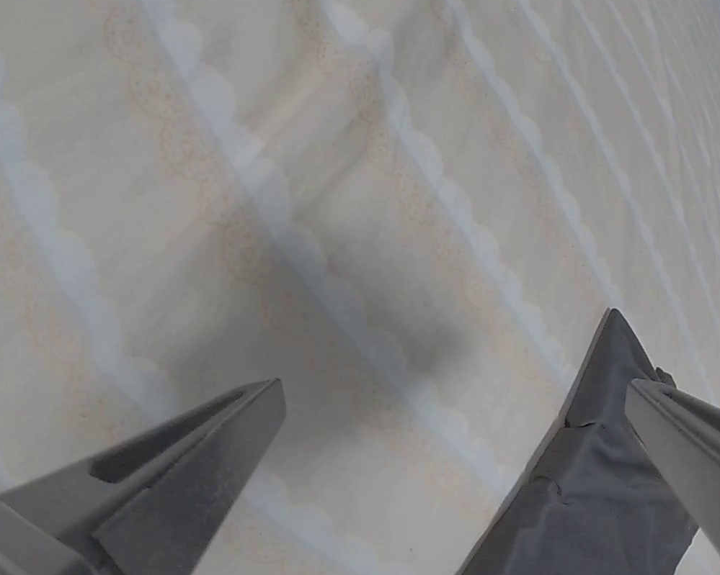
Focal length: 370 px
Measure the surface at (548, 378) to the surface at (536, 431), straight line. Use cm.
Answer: approx. 3.3 centimeters
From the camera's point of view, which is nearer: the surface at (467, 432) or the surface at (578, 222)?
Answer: the surface at (467, 432)
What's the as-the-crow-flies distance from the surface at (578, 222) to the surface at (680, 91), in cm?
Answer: approx. 31.1 centimeters
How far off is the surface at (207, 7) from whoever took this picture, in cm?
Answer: approx. 13.0 centimeters
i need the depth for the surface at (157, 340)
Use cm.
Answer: approx. 13.5 centimeters
